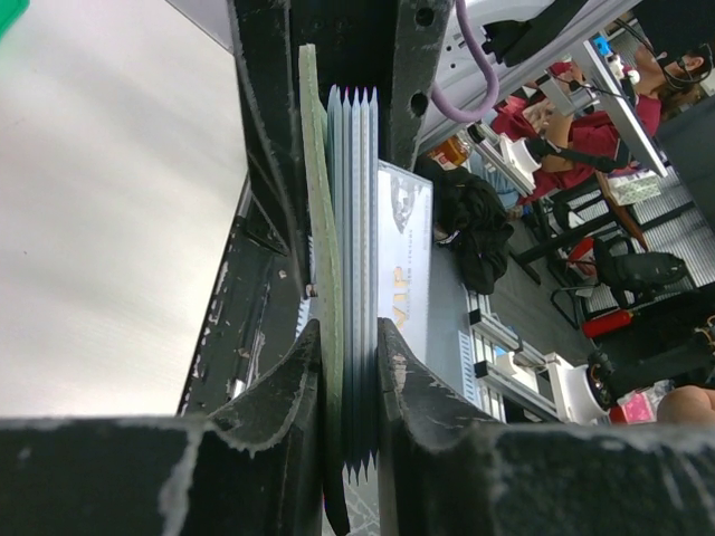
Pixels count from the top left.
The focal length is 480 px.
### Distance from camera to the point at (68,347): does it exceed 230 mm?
Yes

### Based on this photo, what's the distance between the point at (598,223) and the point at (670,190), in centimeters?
Approx. 90.9 cm

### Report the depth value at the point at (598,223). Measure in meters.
Approx. 3.685 m

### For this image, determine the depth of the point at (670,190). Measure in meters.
Approx. 4.022 m

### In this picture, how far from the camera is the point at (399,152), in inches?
Approx. 7.8 in

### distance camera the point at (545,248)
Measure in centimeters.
Approx. 389.2 cm

